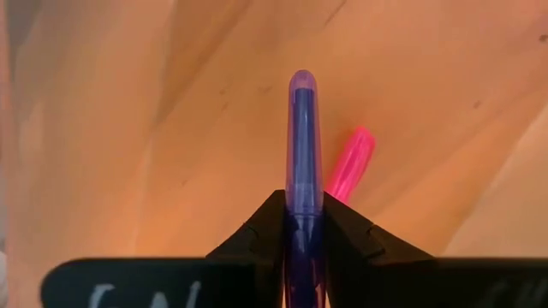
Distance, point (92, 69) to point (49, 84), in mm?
22 millimetres.
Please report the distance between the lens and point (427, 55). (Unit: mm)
117 millimetres.
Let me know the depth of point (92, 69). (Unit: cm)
12.1 centimetres.
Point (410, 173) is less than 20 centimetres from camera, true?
Yes.
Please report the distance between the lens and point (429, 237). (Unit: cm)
15.0 centimetres.
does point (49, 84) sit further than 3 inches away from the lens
Yes.
